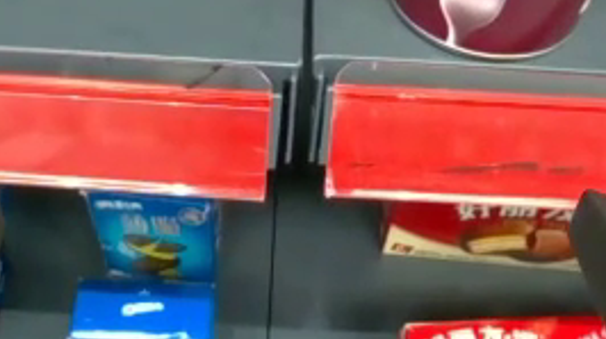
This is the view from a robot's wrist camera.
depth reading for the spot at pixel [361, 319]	616 mm
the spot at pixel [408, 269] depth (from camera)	647 mm
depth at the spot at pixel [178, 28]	253 mm
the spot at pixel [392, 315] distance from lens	620 mm
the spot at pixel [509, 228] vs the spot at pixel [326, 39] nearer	the spot at pixel [326, 39]
